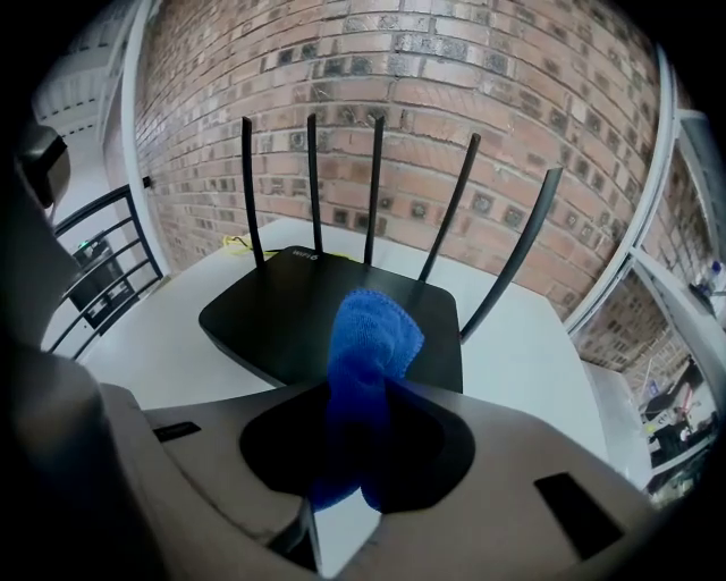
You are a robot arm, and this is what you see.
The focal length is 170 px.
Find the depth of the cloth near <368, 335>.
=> 9.9 cm
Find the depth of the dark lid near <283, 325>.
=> 14.6 cm
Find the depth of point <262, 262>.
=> 21.9 cm
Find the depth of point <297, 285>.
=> 18.9 cm
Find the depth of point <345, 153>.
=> 33.0 cm
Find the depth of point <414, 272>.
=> 33.0 cm
